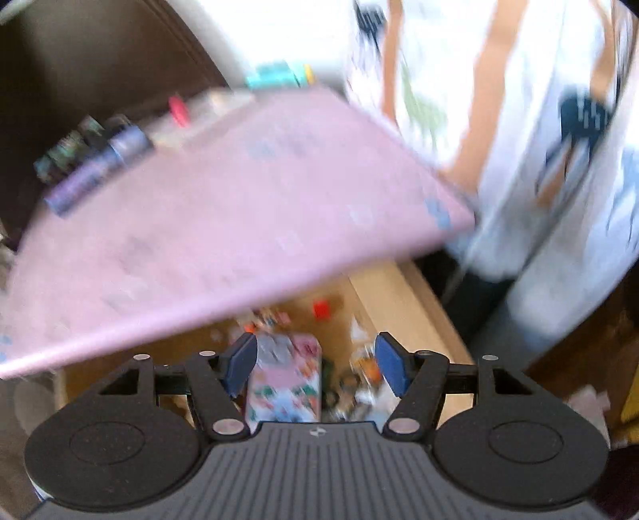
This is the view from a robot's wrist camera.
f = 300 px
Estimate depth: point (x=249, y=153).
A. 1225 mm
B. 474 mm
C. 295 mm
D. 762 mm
C.

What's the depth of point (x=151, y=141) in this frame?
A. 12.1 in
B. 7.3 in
A.

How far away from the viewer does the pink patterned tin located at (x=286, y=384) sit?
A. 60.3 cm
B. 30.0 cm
B.

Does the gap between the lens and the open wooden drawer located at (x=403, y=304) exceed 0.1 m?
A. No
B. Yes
B.

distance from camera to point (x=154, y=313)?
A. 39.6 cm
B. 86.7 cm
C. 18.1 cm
C.

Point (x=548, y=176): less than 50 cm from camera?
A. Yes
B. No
A.

